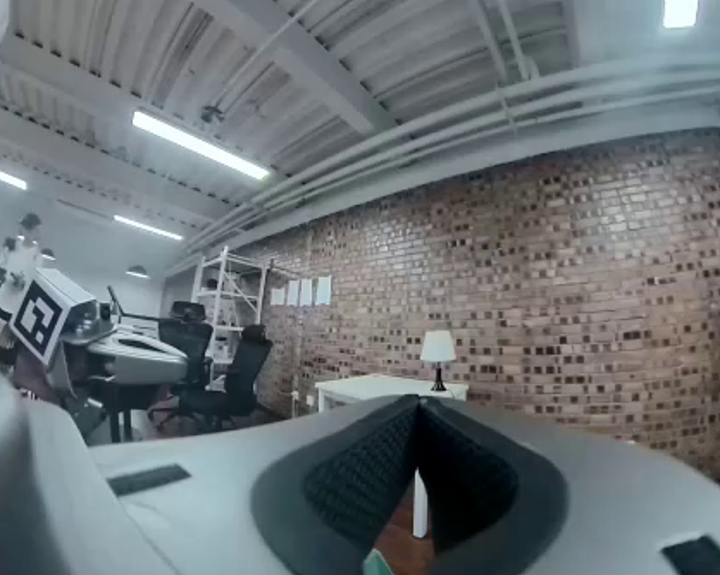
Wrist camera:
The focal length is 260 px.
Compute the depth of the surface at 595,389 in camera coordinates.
~1030 millimetres
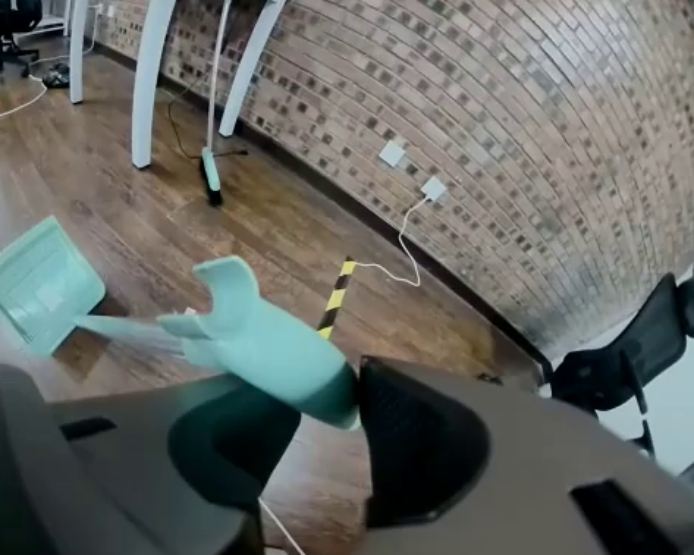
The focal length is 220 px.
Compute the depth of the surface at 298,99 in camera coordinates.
~765 millimetres
